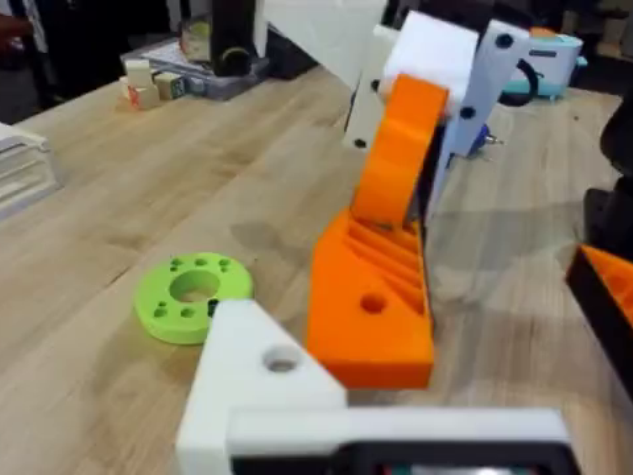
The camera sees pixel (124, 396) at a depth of 32.3 cm.
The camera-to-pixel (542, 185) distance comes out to 56.3 cm.
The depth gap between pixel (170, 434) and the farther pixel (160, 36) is 213.2 cm.
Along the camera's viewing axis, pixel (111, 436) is 30.1 cm out.
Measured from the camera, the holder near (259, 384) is 10.5 cm away.
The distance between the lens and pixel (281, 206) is 50.7 cm.
